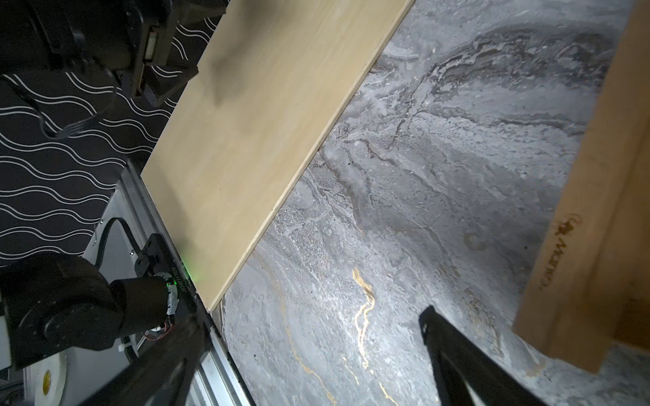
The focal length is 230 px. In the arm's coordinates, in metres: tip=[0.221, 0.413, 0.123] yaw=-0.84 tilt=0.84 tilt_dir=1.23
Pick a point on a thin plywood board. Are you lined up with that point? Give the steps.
Thin plywood board: at (287, 60)
Going straight down, the gripper lands at: (378, 295)
Gap right in the picture ≈ -0.096 m
Gap up in the picture ≈ 0.254 m
Picture right, in the arm's axes = (cos(yaw), sin(yaw)) = (cos(-0.84), sin(-0.84)) = (0.667, -0.745)
Picture up, in the arm's axes = (-sin(yaw), cos(yaw)) = (0.745, 0.667)
Move = gap right · picture right + gap up · picture up = -0.096 · (0.667, -0.745) + 0.254 · (0.745, 0.667) = (0.125, 0.241) m
New position = tip + move = (0.221, 0.413) + (0.125, 0.241) = (0.346, 0.654) m
Length of the move = √(0.125² + 0.241²) = 0.271 m
Lined up (within 0.02 m)? 0.271 ≥ 0.02, so no
